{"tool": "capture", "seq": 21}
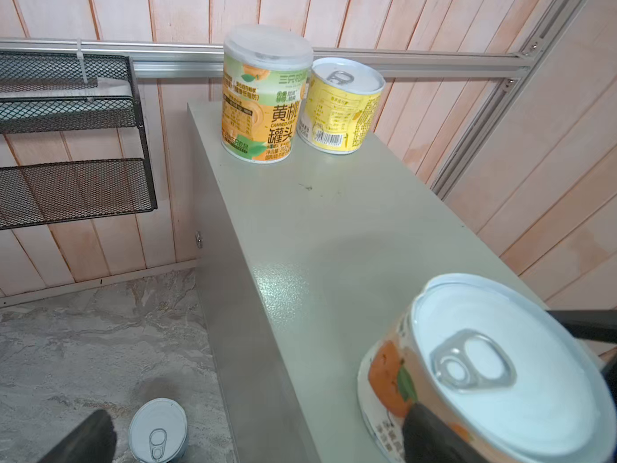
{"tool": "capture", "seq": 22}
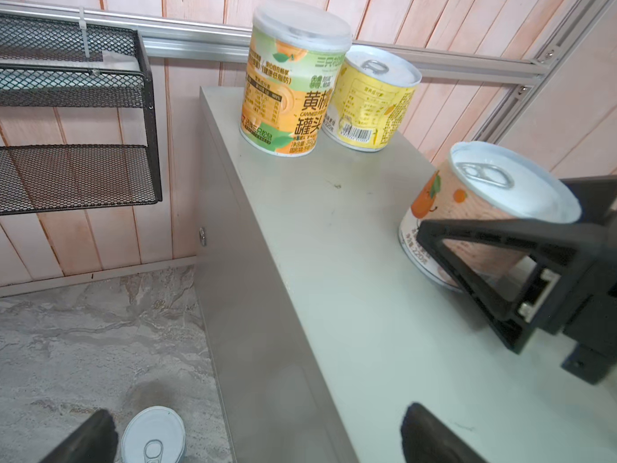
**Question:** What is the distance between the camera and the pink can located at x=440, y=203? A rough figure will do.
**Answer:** Around 205 mm

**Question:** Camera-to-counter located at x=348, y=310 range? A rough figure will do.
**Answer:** Around 179 mm

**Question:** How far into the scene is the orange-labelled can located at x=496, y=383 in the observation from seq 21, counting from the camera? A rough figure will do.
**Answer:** Around 124 mm

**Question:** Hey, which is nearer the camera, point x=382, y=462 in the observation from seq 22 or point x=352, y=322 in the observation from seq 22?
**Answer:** Point x=382, y=462 in the observation from seq 22

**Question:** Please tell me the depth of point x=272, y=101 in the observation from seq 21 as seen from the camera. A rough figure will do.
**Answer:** Around 255 mm

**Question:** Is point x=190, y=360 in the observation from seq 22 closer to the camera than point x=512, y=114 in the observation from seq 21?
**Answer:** Yes

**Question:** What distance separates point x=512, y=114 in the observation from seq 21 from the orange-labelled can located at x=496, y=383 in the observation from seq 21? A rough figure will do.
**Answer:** Around 781 mm

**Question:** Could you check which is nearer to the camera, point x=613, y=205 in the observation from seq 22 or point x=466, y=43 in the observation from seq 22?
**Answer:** Point x=613, y=205 in the observation from seq 22

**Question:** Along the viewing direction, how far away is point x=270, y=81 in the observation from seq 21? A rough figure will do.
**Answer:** Around 244 mm

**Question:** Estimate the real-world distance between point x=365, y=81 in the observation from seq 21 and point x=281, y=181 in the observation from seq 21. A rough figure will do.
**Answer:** Around 131 mm

